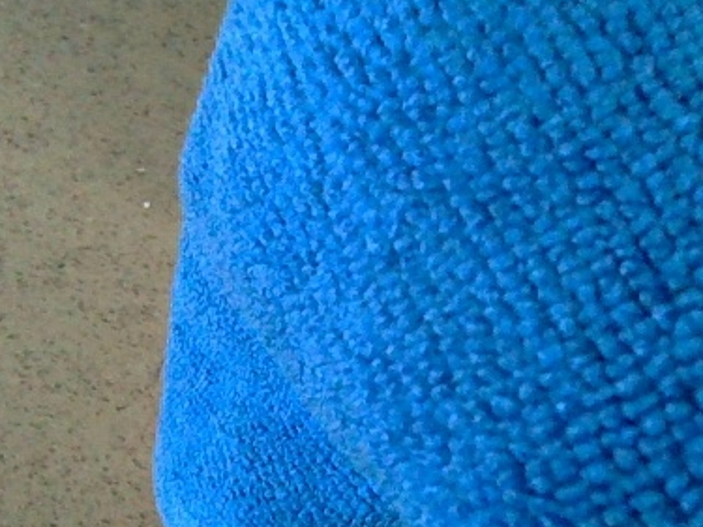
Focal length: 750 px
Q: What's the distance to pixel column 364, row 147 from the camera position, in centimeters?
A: 6.8
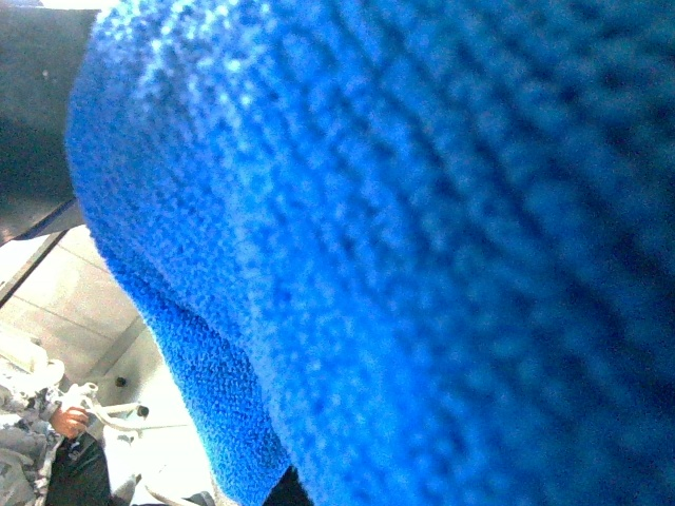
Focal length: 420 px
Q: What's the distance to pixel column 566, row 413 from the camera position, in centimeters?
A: 3.6
